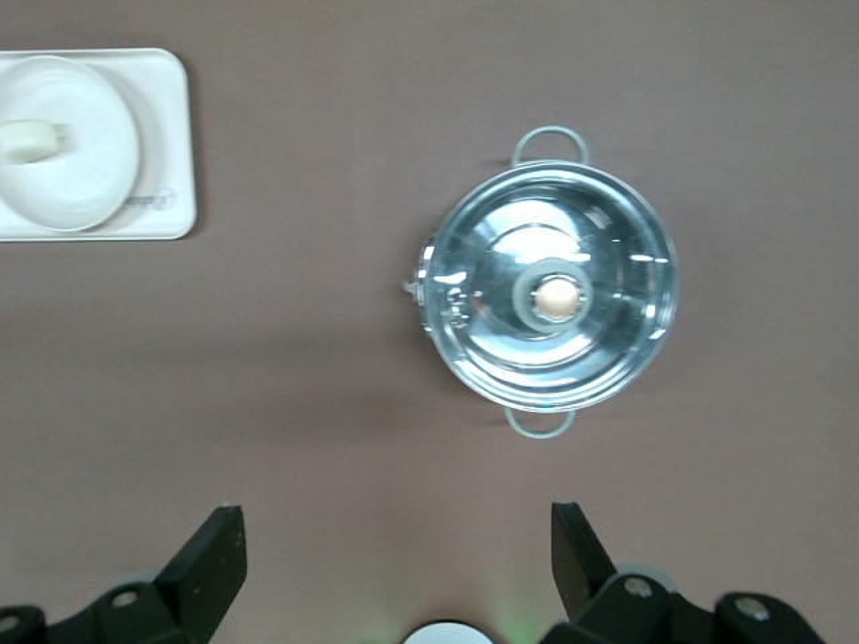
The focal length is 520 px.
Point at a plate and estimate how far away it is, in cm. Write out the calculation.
Pixel: (70, 191)
Opposite edges: (69, 61), (69, 230)
Size in pixels = 230 − 61 = 169 px
Real size ≈ 19.7 cm
Depth = focal length × real size / size in pixels = 520 × 19.7 / 169 = 60.6 cm
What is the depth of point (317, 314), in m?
0.65
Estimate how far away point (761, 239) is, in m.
0.61
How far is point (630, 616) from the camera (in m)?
0.10
